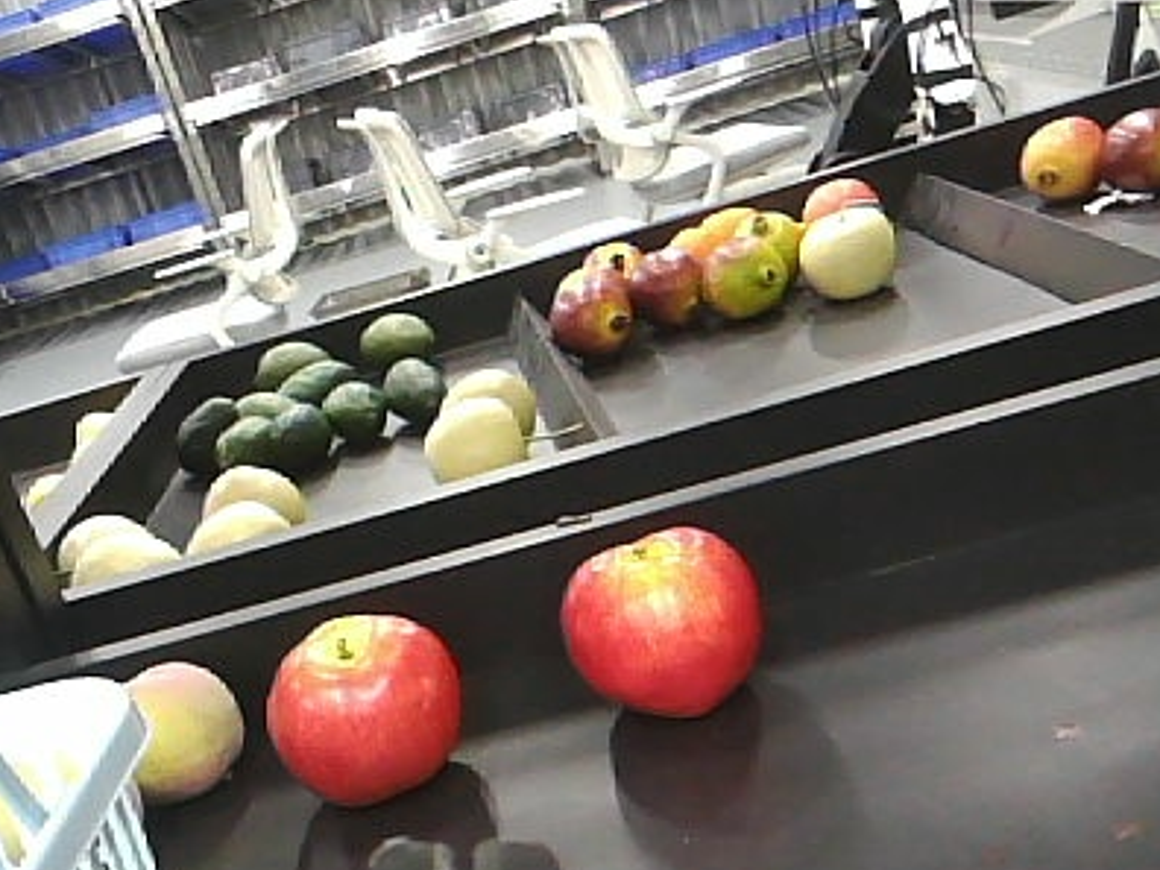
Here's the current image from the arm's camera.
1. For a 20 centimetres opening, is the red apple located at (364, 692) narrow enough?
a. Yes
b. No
a.
